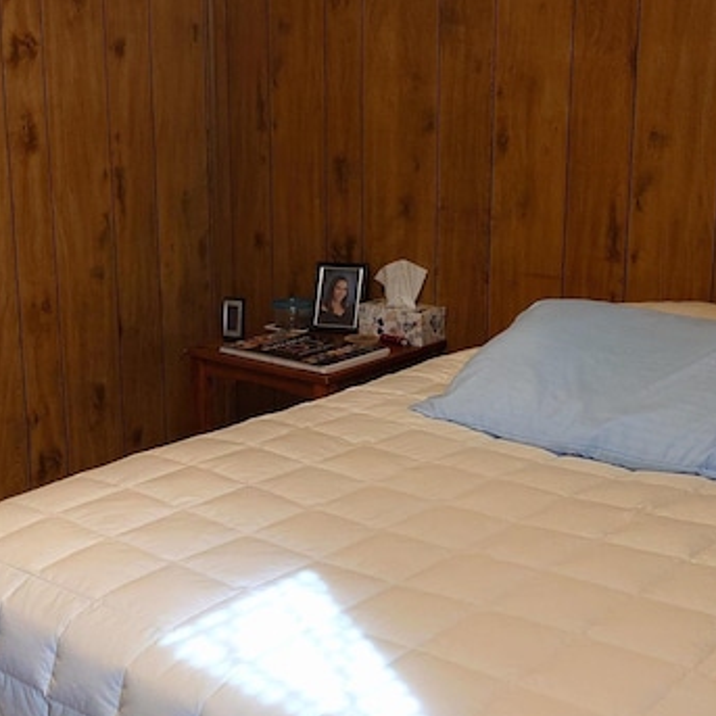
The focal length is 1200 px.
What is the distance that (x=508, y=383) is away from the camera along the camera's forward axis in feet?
8.37

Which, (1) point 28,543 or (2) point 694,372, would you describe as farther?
(2) point 694,372

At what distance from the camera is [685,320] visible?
2.55 metres

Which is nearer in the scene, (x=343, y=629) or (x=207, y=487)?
(x=343, y=629)

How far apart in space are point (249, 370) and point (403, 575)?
5.35ft

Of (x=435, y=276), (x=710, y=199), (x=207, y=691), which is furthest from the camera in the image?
(x=435, y=276)

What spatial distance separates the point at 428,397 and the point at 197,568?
1010mm

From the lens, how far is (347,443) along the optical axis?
2.46 meters

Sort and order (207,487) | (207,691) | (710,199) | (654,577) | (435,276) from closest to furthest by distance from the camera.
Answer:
(207,691), (654,577), (207,487), (710,199), (435,276)

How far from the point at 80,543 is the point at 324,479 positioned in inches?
19.9

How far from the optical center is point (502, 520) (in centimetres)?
203

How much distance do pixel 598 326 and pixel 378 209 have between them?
115 centimetres

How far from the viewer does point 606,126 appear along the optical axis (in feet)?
10.2

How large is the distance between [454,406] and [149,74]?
68.4 inches

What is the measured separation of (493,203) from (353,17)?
0.71 meters

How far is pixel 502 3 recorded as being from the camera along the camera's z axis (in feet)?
10.6

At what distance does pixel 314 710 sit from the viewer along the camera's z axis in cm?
145

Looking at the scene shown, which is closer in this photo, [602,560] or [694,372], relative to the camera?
[602,560]

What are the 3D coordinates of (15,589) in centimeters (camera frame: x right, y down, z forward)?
(-53, 36, 182)

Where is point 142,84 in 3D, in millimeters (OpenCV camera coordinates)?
(-670, -851, 3715)

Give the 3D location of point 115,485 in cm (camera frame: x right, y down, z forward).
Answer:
(-45, 24, 219)

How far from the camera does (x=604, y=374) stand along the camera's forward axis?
2.48m

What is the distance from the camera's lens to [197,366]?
352 centimetres
